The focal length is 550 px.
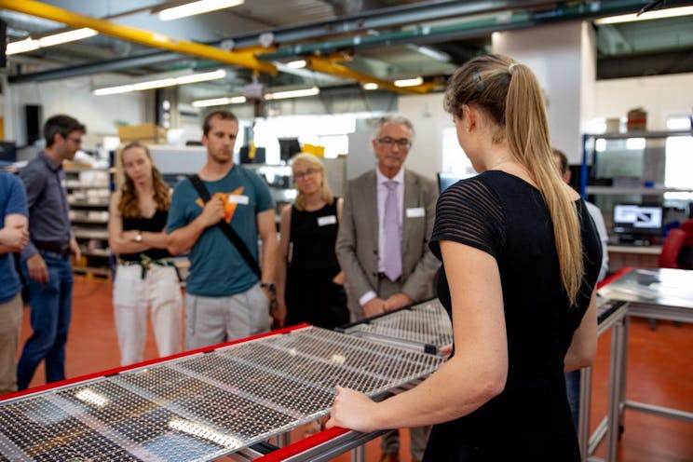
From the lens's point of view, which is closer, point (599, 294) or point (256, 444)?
point (256, 444)

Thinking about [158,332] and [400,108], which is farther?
[400,108]

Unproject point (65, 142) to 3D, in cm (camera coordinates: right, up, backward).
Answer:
(-176, 56, -344)

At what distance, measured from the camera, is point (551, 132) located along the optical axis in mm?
6074

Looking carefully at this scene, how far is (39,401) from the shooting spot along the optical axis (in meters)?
1.17

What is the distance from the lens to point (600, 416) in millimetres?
3457

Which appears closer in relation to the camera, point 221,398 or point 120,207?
point 221,398

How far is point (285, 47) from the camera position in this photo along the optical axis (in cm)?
750

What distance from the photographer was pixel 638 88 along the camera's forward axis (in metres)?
8.98

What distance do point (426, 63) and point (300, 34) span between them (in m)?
4.42

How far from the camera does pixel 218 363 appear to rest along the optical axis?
143cm

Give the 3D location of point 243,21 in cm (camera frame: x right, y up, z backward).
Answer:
(-159, 323, -848)

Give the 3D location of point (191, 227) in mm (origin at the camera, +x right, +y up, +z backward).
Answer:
(-688, 14, -2438)

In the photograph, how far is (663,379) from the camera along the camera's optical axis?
4.14 metres

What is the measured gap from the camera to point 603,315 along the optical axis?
2156 millimetres

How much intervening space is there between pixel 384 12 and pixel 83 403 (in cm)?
570

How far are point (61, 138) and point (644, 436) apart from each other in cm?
394

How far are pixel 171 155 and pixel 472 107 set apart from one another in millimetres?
6392

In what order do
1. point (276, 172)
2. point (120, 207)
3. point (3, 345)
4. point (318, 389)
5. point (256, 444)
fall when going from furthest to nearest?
1. point (276, 172)
2. point (120, 207)
3. point (3, 345)
4. point (318, 389)
5. point (256, 444)

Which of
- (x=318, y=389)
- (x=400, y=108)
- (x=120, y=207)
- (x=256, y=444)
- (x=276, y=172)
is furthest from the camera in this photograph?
(x=400, y=108)

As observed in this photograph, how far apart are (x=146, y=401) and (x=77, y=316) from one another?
5.47m

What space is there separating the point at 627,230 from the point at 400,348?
5982 mm

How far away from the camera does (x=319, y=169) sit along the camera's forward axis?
3189mm
